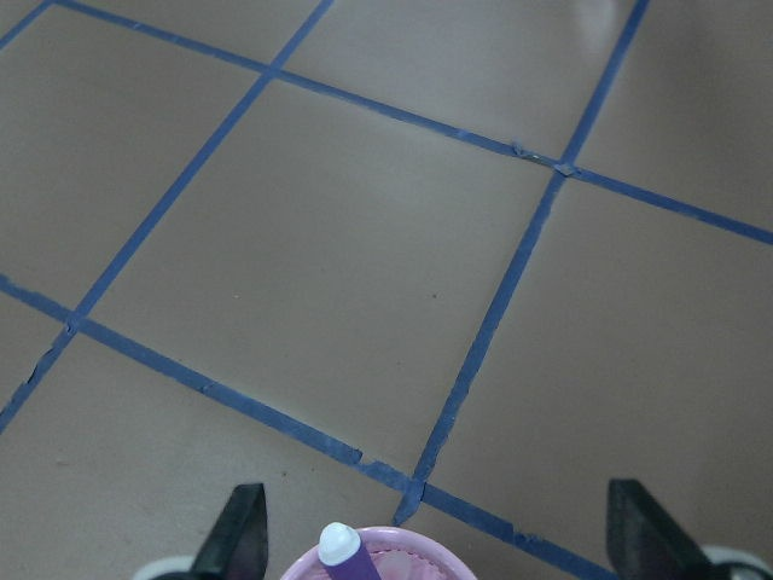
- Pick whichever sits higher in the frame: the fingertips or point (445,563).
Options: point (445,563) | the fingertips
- the fingertips
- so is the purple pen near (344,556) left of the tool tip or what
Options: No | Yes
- Yes
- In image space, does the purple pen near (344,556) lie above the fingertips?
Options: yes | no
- no
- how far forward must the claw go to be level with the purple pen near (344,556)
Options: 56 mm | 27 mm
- 27 mm
